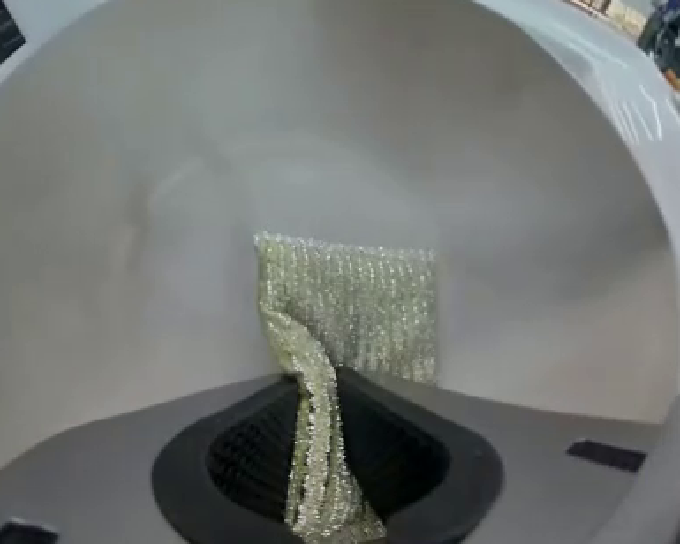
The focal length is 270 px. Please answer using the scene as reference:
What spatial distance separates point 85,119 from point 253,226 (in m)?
0.110

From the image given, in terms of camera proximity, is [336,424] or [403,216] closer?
[336,424]

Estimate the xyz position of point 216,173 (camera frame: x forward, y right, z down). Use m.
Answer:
(0.137, -0.071, -0.056)

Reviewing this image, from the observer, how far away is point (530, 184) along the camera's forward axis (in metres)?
0.125

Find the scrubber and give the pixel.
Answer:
(355,309)

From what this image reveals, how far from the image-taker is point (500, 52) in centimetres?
9.4

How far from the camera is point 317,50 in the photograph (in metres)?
0.117

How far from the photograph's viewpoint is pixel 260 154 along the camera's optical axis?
14.2 centimetres

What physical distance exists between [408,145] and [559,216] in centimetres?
9.3

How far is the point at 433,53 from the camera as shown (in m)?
0.107

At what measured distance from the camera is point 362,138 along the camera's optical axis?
142 millimetres

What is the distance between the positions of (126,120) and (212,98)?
0.051 m

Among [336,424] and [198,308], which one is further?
[198,308]

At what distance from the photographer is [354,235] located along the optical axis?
0.146m

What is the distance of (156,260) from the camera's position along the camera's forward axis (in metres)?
0.126

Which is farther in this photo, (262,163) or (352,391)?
(262,163)

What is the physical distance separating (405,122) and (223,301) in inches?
5.48

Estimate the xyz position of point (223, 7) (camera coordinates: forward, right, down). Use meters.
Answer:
(0.094, -0.060, -0.140)
